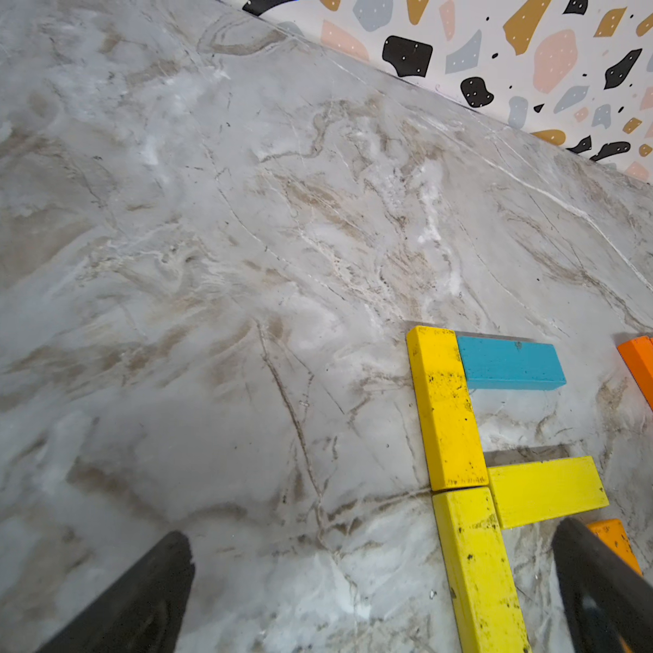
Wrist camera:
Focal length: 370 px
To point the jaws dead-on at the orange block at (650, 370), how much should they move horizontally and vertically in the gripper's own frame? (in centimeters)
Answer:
right by 24.8, then down by 7.6
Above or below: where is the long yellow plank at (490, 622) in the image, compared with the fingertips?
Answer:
below
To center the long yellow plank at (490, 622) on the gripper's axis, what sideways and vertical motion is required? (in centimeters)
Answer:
right by 6.0, then down by 9.7
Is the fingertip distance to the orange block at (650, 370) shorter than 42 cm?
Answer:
yes
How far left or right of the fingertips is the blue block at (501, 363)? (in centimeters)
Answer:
right by 9.4
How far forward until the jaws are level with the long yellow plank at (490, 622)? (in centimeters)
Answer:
3.3
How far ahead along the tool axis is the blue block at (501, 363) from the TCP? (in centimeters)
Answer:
14.7
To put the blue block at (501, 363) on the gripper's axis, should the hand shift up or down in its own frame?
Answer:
down
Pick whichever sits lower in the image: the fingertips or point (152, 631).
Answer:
point (152, 631)
